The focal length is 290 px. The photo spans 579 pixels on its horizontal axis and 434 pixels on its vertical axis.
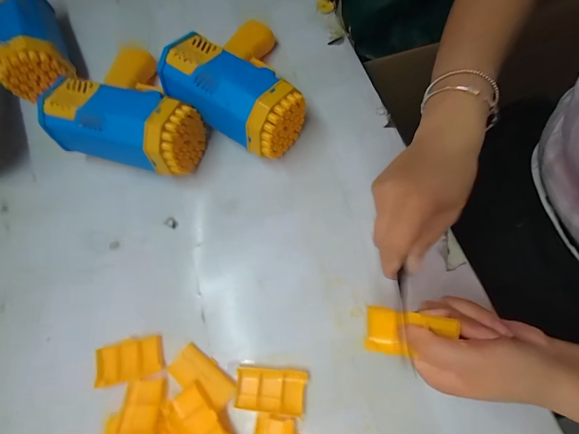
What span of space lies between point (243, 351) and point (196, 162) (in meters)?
0.211

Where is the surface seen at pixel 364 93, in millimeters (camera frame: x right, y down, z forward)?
(93, -153, 366)

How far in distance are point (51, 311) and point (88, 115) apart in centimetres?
20.7

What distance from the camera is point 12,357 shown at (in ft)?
0.955

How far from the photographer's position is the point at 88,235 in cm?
32.3

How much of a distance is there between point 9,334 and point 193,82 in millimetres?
315

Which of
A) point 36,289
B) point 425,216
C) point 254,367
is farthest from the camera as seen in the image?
point 36,289

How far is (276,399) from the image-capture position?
0.885ft

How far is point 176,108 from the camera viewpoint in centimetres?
29.5

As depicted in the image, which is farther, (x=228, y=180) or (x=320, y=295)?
(x=228, y=180)

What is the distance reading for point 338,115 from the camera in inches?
14.09

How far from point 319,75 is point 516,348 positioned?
0.345 meters

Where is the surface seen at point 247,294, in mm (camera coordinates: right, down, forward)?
(-43, 80, 303)

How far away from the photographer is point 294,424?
0.863 feet

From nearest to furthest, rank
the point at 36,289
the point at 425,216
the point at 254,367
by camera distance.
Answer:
the point at 425,216 < the point at 254,367 < the point at 36,289

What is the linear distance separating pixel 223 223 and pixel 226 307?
0.089 meters

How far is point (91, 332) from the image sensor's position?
1.011 ft

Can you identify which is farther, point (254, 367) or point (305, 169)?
point (305, 169)

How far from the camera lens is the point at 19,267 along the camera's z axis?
314mm

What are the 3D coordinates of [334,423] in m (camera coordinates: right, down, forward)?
(0.041, 0.187, 0.266)

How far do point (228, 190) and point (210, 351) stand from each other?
6.61 inches

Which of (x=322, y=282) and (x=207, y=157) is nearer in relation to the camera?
(x=322, y=282)

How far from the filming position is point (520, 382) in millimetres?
186
